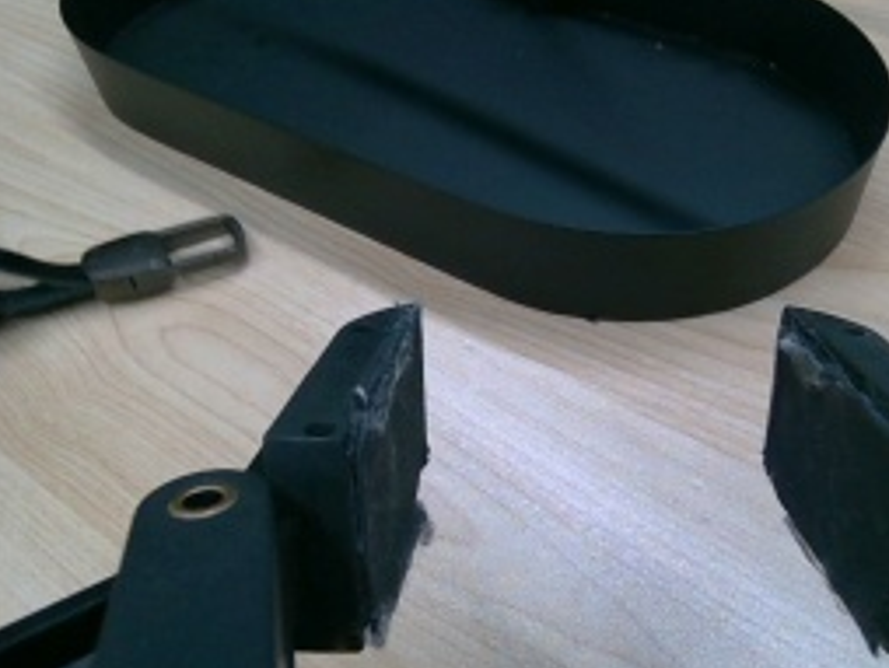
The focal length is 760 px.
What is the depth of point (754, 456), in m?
0.171
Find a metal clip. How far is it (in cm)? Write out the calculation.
Position in the image: (134, 267)
Endpoints: (158, 232), (171, 286)
Apparent size = √((171 - 158)² + (286 - 232)²) = 56 px
Physical size ≈ 1.5 cm
Distance = focal length · physical size / apparent size = 760 · 1.5 / 56 = 20.4 cm
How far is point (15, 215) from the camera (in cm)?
23.2
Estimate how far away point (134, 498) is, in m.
0.166
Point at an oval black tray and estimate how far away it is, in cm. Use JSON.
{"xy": [561, 103], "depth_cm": 26.5}
